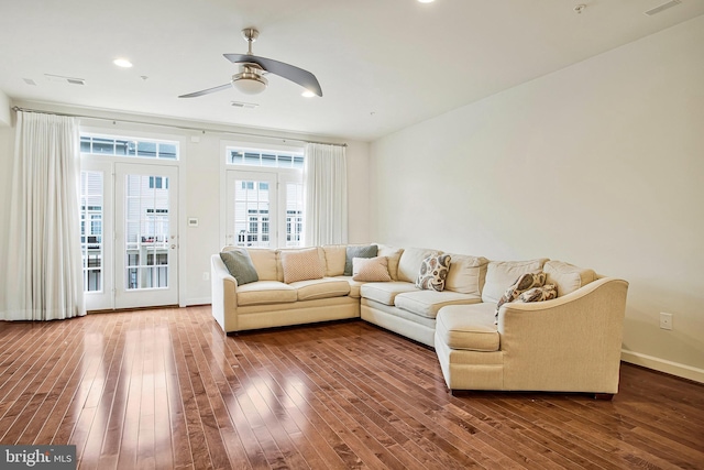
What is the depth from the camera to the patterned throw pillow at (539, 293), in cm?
286.9
